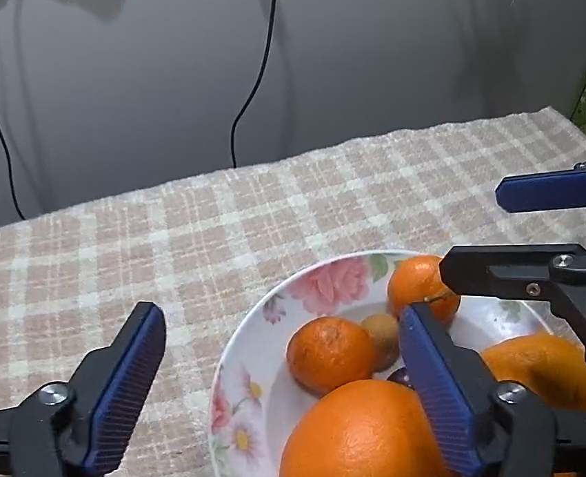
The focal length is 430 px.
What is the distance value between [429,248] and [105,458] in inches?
9.64

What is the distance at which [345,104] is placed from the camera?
0.496 metres

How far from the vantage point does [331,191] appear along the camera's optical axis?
12.01 inches

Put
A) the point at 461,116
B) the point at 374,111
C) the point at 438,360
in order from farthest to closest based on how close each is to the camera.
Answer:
1. the point at 461,116
2. the point at 374,111
3. the point at 438,360

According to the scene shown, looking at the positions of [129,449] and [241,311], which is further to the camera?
[241,311]

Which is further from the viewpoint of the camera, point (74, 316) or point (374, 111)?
point (374, 111)

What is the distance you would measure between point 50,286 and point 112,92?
0.222 metres

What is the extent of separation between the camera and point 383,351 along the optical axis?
197 mm

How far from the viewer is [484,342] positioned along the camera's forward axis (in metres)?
0.207

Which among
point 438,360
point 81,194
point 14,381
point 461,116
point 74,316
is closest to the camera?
point 438,360

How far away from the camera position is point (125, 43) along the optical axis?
0.339 metres

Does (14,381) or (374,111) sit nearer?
(14,381)

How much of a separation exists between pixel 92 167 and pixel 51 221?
0.178m

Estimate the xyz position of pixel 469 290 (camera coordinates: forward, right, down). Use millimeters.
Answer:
(146, 65, 20)

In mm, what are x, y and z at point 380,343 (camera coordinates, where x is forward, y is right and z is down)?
(197, 42, 51)

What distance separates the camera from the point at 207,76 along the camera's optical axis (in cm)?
39.9

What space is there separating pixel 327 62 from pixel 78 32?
26.8cm

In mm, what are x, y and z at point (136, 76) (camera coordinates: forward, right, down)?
(368, -151, -154)

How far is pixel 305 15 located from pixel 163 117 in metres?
0.181

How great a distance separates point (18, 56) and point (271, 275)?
11.91 inches

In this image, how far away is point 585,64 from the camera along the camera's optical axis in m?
0.625

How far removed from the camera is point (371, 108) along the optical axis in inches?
20.26

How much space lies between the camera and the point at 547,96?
64.9 cm
